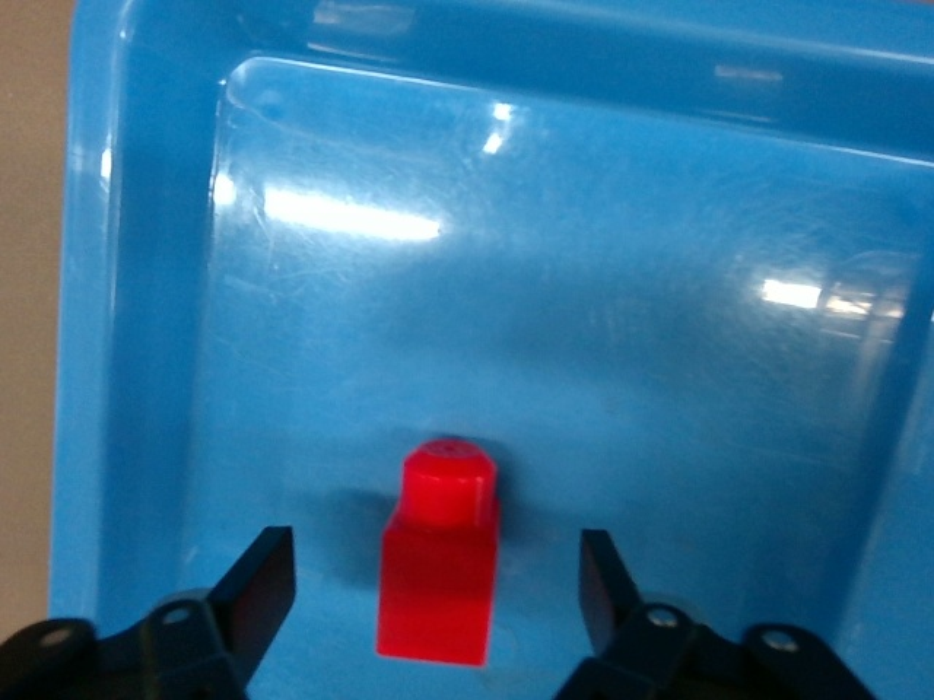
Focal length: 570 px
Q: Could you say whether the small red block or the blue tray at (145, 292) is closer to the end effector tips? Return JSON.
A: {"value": "small red block"}
